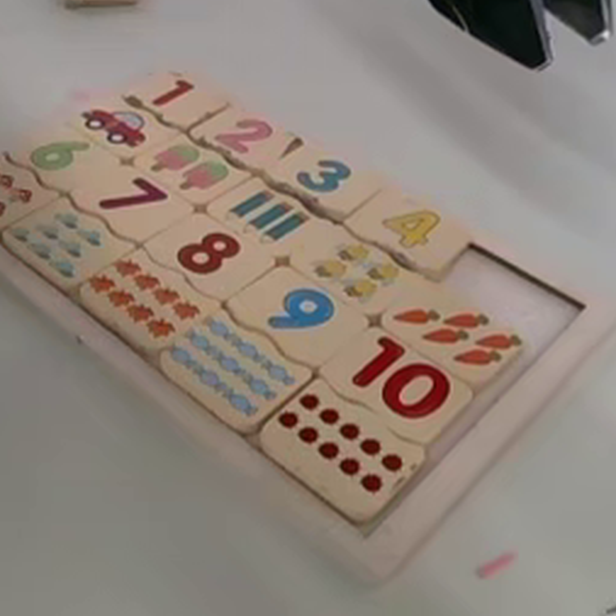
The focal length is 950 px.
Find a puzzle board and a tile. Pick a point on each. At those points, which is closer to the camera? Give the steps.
Puzzle board: at (339, 337), depth ≈ 27.3 cm
Tile: at (322, 439), depth ≈ 24.4 cm
Depths: 24.4 < 27.3
Answer: tile
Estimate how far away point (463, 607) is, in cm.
21.1
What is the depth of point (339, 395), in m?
0.256
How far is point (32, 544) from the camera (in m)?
0.221
